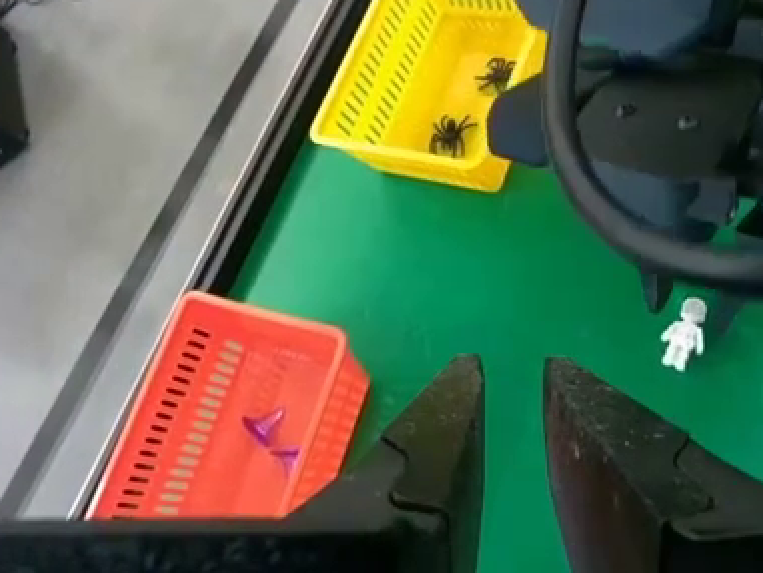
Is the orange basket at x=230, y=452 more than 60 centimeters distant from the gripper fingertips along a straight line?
no
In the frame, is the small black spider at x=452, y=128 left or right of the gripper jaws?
left
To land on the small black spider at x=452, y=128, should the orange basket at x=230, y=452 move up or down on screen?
up
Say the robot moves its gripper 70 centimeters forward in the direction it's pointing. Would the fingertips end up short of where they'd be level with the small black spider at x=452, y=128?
no
